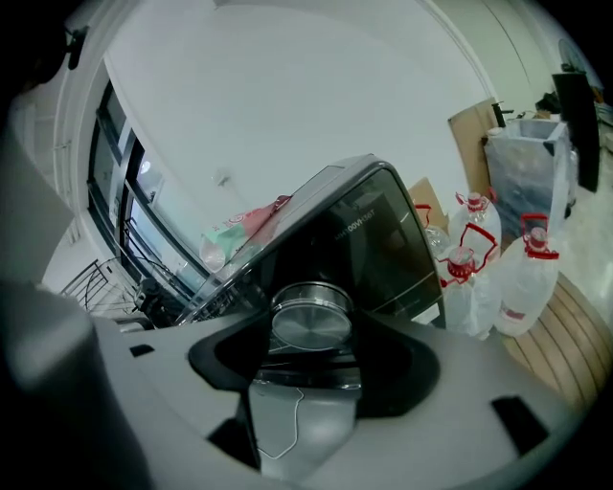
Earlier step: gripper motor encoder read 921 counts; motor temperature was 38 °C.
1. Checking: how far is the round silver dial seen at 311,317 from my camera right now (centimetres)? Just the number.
8.9
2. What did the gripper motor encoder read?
The gripper motor encoder read 921 counts.
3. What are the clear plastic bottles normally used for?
Holding water or other liquids
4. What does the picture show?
A fisheye view of a gripper close to a dark appliance with a round silver knob, with large clear plastic bottles with red handles standing to the right.
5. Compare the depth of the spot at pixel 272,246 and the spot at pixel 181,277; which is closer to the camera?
spot at pixel 272,246
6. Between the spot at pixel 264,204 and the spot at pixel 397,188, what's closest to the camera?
spot at pixel 397,188
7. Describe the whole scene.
A gripper is in front of a dark, glossy appliance with a silver knob, and a red and green package lies behind it. Large clear bottles with red caps and handles stand on the right, near a bin lined with a plastic bag. Behind them are a plain white wall and, on the left, dark-framed glass.
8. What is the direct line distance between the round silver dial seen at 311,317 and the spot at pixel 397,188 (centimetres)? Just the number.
9.6
